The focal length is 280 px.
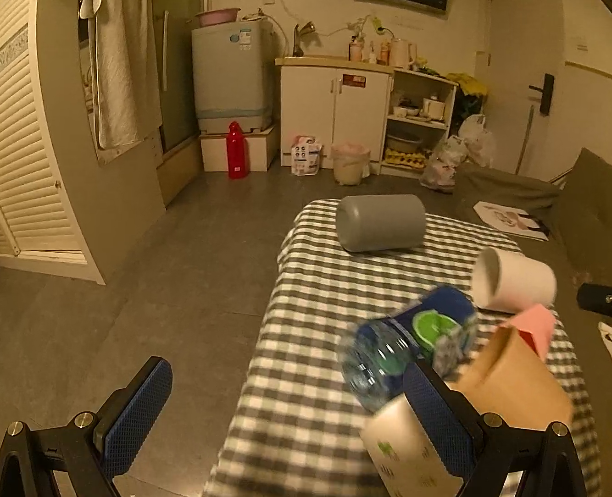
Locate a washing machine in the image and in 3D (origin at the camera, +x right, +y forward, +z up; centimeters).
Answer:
(231, 80), at (-44.1, 150.9, 107.0)

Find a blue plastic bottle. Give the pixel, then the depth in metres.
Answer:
(412, 341), 0.166 metres

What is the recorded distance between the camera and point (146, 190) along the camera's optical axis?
1.229 metres

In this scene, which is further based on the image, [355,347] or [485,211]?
[485,211]

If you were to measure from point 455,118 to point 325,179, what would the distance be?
3.627ft

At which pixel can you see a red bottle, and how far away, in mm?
(236, 149), 1683 mm

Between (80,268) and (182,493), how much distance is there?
3.208 ft

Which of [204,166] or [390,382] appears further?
[204,166]

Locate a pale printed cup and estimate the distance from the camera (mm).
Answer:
[412,457], 115 mm

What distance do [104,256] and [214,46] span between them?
138.8cm

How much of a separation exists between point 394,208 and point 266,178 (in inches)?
62.46

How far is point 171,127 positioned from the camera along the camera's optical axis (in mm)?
1439

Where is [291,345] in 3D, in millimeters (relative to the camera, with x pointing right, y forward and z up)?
(-12, 235, -84)

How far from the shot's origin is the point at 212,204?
4.941ft

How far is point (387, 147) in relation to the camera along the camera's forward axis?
74.44 inches

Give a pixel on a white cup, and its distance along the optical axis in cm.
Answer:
[513,280], 24.1 cm

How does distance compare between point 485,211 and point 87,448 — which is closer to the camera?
point 87,448

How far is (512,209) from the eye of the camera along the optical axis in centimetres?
96.3

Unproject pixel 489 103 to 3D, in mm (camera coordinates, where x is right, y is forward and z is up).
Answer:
(1356, 1552, 1102)

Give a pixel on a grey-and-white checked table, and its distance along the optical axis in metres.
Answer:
[297,424], 0.176 metres

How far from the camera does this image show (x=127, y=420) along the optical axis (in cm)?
6.0

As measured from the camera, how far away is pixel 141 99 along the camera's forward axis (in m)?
0.977

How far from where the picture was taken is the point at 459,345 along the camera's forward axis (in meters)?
0.184
